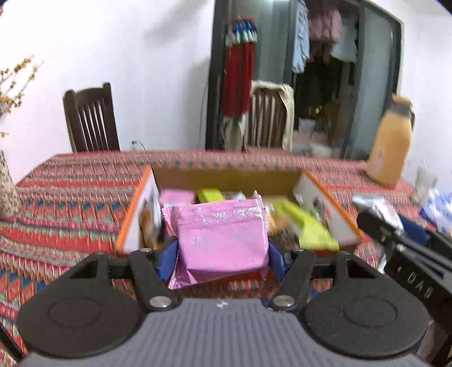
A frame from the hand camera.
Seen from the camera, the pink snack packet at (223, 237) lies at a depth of 13.4 cm.
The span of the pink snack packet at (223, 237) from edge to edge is 5.8 cm.
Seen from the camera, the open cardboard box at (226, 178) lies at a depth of 42.6 cm.
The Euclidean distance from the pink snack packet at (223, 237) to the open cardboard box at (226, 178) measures 29.7 cm.
